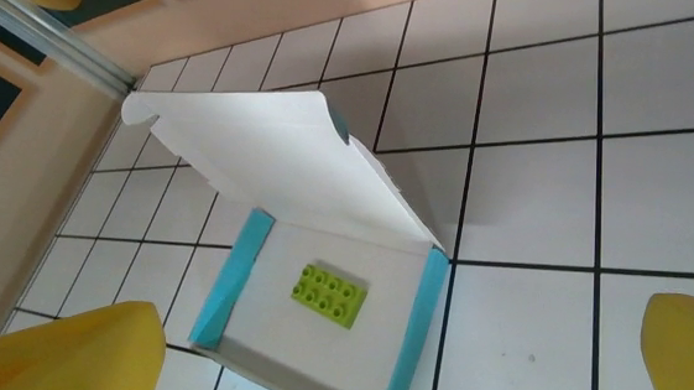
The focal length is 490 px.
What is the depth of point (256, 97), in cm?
28.1
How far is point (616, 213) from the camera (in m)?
0.325
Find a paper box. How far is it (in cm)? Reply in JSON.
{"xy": [274, 151], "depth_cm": 32.9}
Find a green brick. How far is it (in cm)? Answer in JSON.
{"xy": [321, 290], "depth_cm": 40.0}
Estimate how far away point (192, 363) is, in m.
0.439
